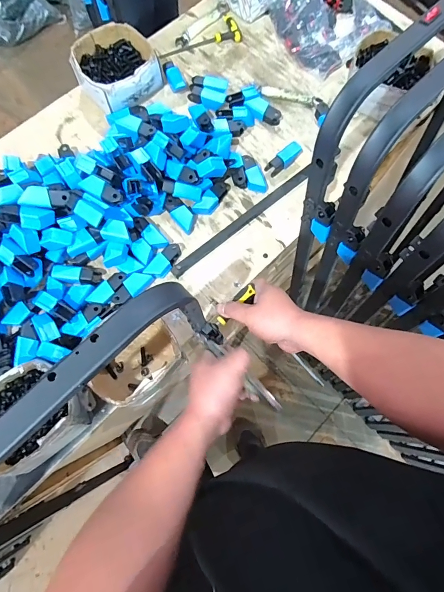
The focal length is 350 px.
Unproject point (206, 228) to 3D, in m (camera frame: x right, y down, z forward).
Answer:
(-0.032, -0.139, 0.714)

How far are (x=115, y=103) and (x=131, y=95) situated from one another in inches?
1.53

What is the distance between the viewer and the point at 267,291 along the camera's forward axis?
0.497m

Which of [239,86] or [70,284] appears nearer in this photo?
[70,284]

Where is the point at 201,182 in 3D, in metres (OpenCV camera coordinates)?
(-0.042, -0.230, 0.700)

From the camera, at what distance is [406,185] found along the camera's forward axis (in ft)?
1.414

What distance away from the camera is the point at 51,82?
175.8cm

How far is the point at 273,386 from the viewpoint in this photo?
133.6 cm

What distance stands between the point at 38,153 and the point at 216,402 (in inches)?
27.34

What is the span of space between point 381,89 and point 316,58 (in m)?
0.186

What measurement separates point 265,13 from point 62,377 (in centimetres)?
101.5

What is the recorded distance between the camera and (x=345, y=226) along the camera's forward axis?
0.567 m

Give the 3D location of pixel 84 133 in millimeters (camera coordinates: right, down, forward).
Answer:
(-308, -363, 775)

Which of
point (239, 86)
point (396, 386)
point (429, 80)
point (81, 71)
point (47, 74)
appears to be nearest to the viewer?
point (396, 386)

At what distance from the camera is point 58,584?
294mm

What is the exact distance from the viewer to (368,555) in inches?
8.95

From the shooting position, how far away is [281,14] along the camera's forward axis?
859 mm

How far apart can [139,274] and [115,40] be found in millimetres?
558

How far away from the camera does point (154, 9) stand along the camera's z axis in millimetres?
1147

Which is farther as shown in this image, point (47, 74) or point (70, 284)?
point (47, 74)

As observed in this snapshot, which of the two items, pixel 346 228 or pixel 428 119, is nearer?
pixel 346 228

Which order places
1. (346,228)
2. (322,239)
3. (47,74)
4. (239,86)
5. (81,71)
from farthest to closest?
(47,74) > (239,86) > (81,71) > (322,239) > (346,228)

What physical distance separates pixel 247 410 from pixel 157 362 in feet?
2.517
